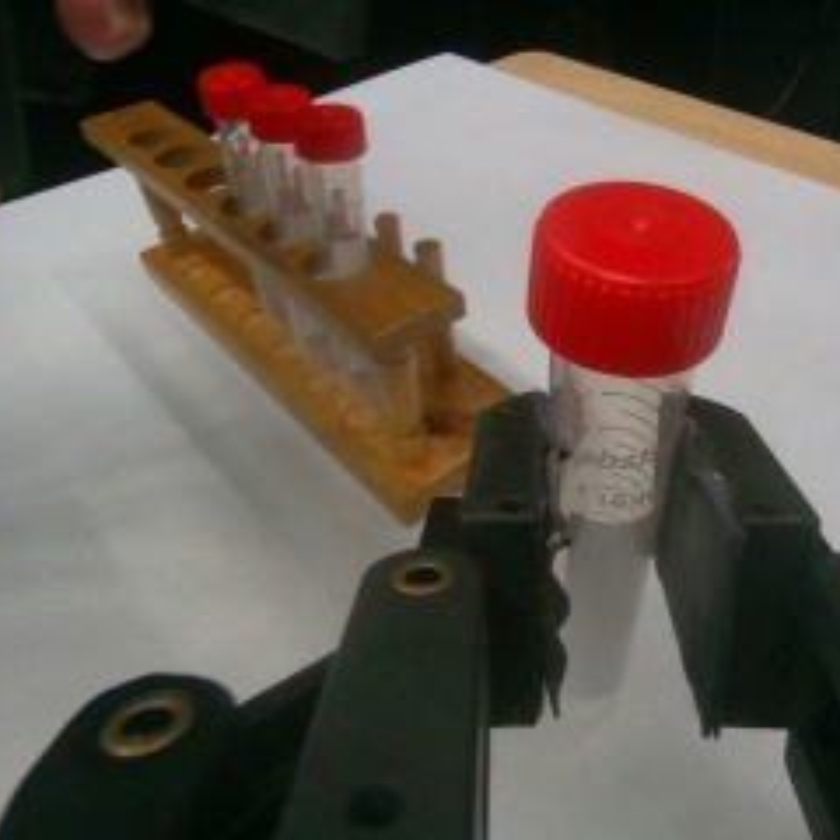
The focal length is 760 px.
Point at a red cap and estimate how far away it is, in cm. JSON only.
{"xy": [631, 243], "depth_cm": 6.2}
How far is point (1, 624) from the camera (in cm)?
25.3
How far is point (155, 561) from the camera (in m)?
0.269
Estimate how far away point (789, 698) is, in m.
0.076
